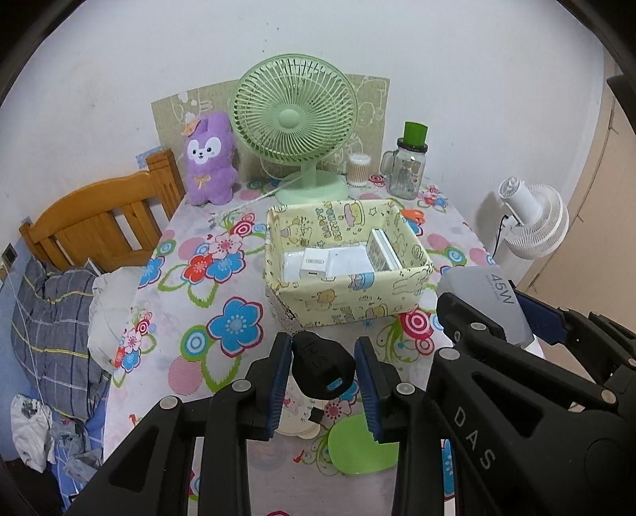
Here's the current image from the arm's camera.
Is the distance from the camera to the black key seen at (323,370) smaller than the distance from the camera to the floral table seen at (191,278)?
yes
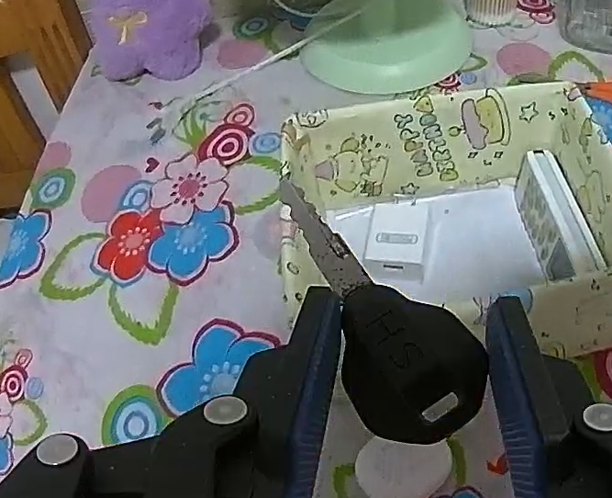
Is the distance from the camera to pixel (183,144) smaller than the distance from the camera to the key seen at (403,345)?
no
